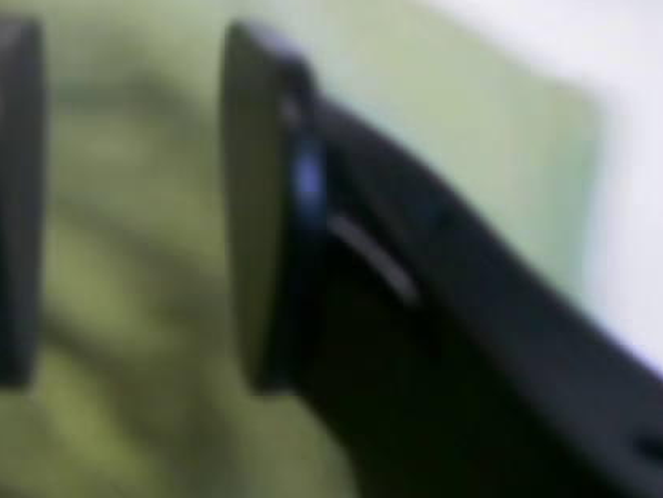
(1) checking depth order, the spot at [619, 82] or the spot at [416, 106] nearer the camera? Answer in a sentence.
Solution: Of the spot at [619, 82] and the spot at [416, 106], the camera is closer to the spot at [416, 106].
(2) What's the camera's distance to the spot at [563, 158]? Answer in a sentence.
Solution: As far as I can tell, the spot at [563, 158] is 17.7 centimeters from the camera.
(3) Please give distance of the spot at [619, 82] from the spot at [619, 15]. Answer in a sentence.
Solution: The distance of the spot at [619, 82] from the spot at [619, 15] is about 1.4 centimeters.
